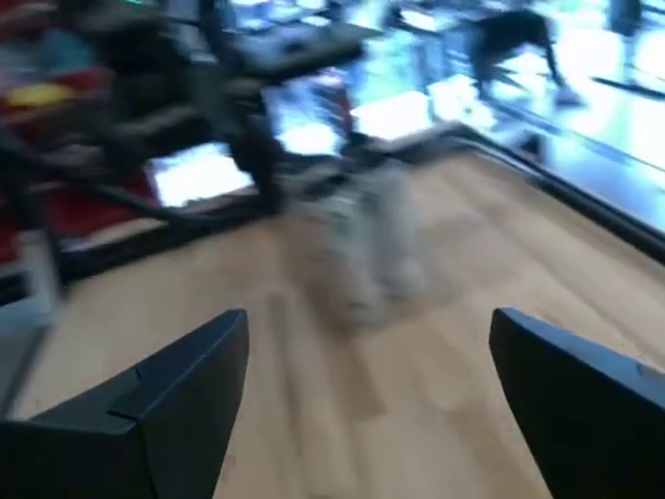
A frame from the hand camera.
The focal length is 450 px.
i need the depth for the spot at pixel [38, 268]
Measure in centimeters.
67.9cm
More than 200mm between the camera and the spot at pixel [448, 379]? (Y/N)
Y
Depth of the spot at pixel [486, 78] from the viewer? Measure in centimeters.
318.6cm
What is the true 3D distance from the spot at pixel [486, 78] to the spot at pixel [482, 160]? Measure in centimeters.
278.8cm
